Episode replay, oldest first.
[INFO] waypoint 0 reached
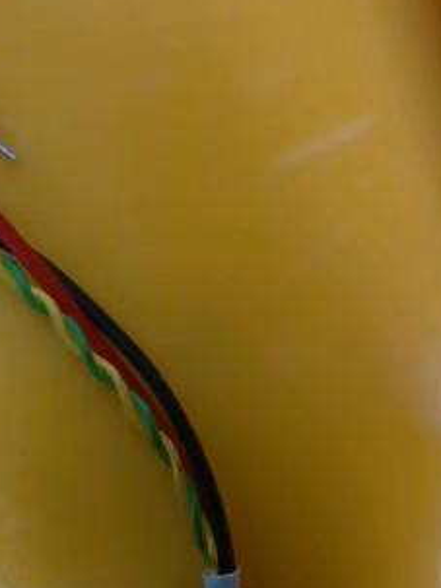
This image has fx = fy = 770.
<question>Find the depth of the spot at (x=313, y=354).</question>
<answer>9.0 centimetres</answer>
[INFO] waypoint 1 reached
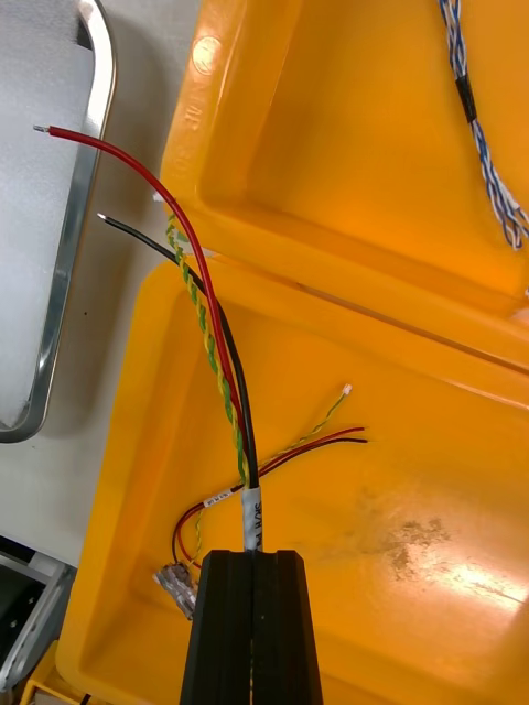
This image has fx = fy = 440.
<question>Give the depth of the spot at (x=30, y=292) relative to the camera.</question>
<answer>26.3 centimetres</answer>
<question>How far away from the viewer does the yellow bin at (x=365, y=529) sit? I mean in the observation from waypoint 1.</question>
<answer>28.1 centimetres</answer>
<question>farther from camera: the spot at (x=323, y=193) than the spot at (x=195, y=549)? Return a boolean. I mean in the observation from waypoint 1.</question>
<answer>false</answer>
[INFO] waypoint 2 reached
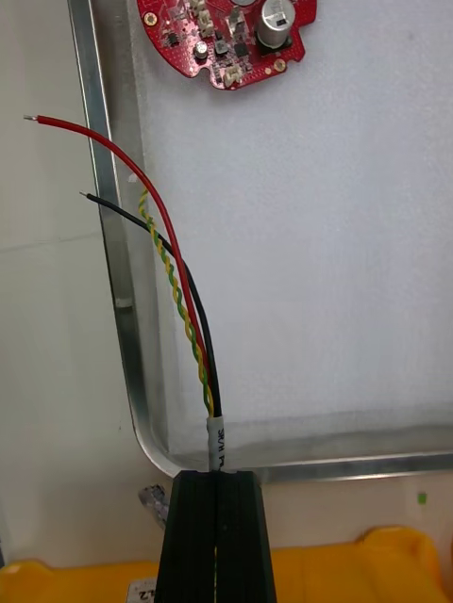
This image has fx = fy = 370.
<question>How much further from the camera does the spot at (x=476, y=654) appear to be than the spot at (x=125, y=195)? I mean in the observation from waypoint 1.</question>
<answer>5.8 centimetres</answer>
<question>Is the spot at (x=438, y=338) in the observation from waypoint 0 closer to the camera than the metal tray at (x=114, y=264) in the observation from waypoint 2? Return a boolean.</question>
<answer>true</answer>
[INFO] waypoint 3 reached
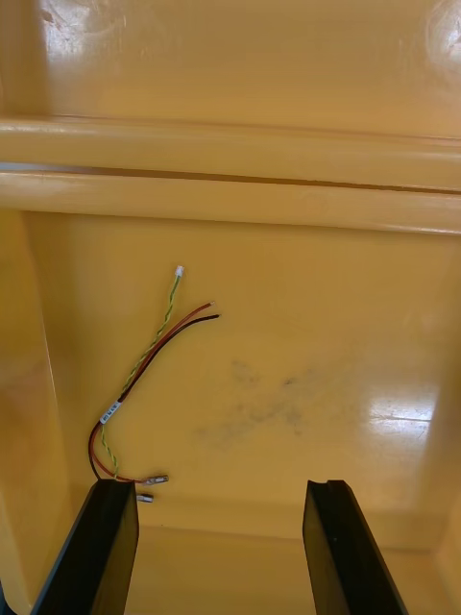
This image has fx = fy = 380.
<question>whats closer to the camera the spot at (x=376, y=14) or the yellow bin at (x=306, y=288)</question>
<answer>the spot at (x=376, y=14)</answer>
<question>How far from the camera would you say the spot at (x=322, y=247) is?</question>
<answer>21.4 centimetres</answer>
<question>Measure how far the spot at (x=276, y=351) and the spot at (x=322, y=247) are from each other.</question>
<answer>7.1 centimetres</answer>
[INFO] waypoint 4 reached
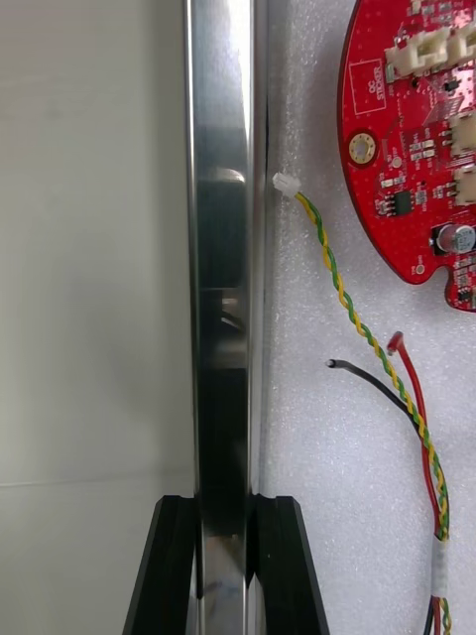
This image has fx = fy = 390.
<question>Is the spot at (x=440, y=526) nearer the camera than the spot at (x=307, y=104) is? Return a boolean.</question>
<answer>false</answer>
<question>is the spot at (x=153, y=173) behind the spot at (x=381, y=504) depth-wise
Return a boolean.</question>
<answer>false</answer>
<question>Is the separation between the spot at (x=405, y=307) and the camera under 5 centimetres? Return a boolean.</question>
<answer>false</answer>
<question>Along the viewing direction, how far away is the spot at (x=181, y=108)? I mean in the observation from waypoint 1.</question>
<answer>15.9 centimetres</answer>
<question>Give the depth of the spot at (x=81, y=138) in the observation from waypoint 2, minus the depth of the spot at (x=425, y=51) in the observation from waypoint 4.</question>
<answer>12.4 centimetres</answer>
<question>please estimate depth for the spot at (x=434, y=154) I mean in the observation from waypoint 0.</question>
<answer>8.5 centimetres</answer>
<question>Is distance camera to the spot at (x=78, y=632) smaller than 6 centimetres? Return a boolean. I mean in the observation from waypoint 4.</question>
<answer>false</answer>
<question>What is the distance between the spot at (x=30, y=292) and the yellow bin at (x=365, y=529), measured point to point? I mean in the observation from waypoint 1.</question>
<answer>25.8 centimetres</answer>
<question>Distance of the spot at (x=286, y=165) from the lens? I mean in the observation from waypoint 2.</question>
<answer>20.1 centimetres</answer>
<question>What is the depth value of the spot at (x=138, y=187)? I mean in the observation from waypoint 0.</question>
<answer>8.6 centimetres</answer>
